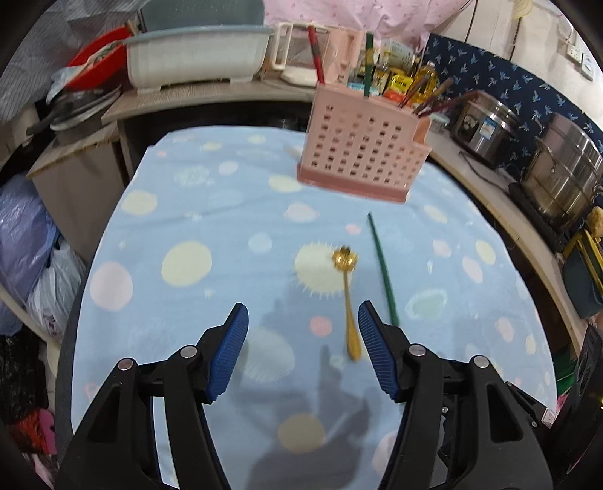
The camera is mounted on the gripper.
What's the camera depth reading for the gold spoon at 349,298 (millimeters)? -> 219
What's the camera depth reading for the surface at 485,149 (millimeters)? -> 600
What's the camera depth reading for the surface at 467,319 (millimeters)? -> 224
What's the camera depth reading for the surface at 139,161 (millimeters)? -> 538
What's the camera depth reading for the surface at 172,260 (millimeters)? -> 204
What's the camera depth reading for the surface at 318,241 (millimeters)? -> 261
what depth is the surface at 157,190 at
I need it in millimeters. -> 262
